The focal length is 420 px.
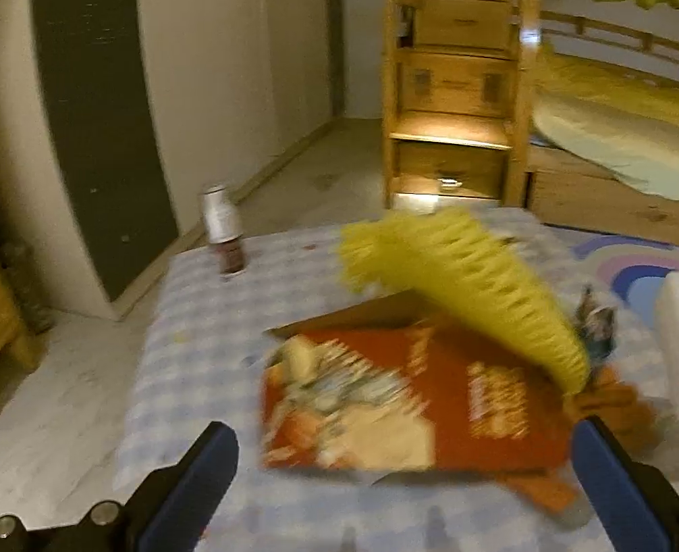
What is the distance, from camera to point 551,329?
0.613ft

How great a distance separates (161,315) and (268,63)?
5.332 ft

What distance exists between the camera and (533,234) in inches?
17.73

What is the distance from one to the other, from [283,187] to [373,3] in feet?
5.036

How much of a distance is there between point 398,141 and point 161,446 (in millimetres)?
1351

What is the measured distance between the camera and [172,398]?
294 mm

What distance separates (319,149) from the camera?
2.175 metres

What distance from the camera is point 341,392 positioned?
22.3 centimetres

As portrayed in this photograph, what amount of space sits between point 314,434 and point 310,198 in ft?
4.886

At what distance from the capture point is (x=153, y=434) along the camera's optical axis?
0.266 meters

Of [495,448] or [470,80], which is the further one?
[470,80]

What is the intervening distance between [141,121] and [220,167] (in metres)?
0.462

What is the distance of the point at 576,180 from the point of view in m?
1.196

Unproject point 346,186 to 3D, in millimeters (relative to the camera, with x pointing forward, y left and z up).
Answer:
(1709, -24, 371)

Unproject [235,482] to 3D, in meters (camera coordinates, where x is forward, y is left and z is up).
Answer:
(0.230, 0.069, -0.125)

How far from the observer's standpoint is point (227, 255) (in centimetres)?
41.5

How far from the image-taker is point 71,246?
3.152 feet

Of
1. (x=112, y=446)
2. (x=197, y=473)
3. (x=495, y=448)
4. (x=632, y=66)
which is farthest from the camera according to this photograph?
(x=632, y=66)

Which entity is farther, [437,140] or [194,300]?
[437,140]

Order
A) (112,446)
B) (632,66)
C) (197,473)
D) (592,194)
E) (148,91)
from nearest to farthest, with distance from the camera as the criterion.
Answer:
(197,473) → (112,446) → (148,91) → (592,194) → (632,66)

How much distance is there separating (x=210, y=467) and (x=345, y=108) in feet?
9.411

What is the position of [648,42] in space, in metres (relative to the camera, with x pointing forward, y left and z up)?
(1.785, -1.859, 1.568)

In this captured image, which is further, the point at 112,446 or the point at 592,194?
the point at 592,194
